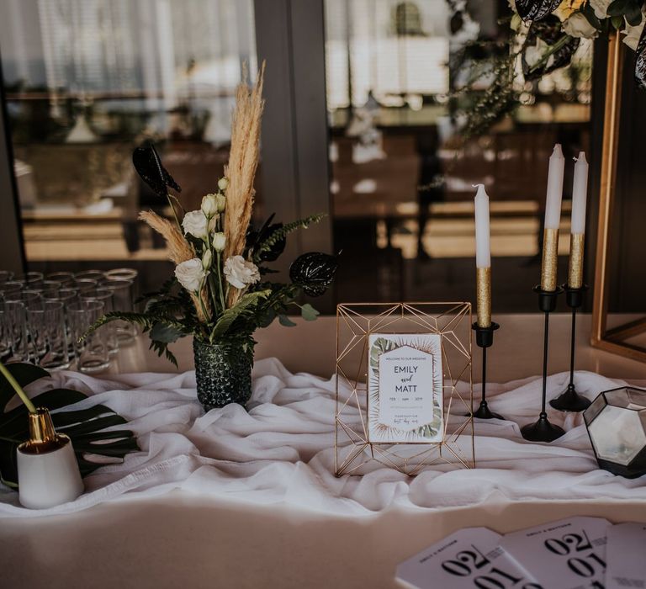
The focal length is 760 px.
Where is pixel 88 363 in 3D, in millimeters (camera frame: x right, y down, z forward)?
(-482, 141, 1562)

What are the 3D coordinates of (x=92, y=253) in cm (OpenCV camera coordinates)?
(-97, -17, 321)

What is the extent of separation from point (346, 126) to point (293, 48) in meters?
0.47

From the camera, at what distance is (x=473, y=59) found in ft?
9.24

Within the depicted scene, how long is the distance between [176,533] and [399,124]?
7.45 feet

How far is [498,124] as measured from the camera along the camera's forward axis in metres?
2.94

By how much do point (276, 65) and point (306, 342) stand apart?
1208 millimetres

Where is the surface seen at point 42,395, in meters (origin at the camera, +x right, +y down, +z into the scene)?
(-0.46, 0.17, 1.25)

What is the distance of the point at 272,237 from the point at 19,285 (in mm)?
795

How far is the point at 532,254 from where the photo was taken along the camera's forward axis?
10.3 ft

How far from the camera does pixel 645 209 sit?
2.77m

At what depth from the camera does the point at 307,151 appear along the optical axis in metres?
2.62

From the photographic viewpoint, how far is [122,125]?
10.0 feet

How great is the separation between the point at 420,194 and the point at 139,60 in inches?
48.4

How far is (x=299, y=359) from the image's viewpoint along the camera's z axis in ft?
5.18

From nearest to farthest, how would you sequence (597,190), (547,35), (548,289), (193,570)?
1. (193,570)
2. (548,289)
3. (547,35)
4. (597,190)

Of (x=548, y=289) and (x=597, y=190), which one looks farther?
(x=597, y=190)

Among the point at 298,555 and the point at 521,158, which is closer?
the point at 298,555

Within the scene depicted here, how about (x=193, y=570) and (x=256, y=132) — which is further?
(x=256, y=132)

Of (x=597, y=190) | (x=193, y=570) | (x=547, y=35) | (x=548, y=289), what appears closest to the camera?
(x=193, y=570)

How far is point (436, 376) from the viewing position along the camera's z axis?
1.05 metres

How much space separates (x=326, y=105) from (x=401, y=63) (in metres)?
0.47

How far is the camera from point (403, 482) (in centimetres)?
101
